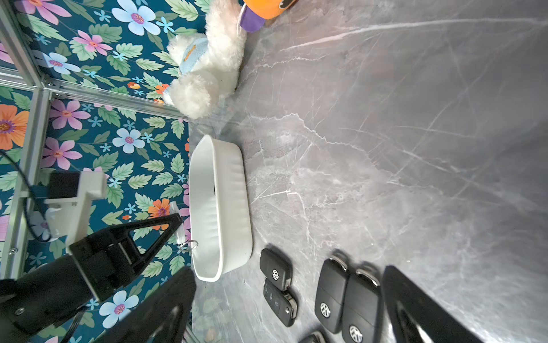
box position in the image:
(225, 208)
